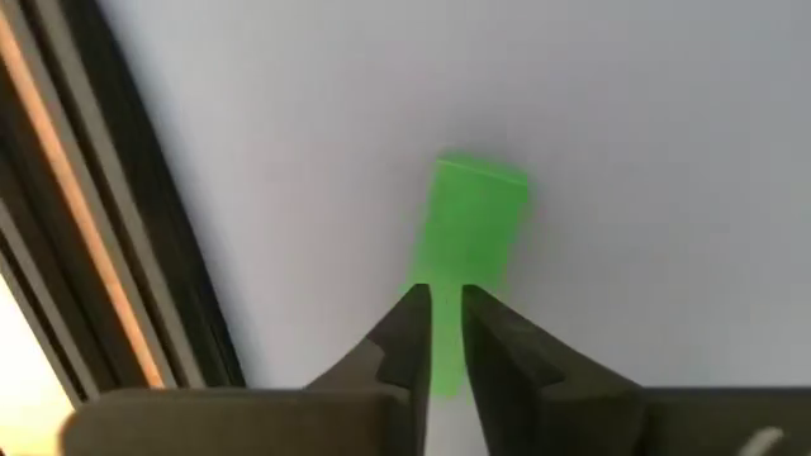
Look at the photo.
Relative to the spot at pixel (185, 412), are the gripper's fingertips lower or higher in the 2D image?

higher

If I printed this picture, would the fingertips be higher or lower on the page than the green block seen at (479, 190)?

lower

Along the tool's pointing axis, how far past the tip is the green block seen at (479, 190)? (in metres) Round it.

0.02

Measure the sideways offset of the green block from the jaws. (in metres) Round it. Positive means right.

+0.01

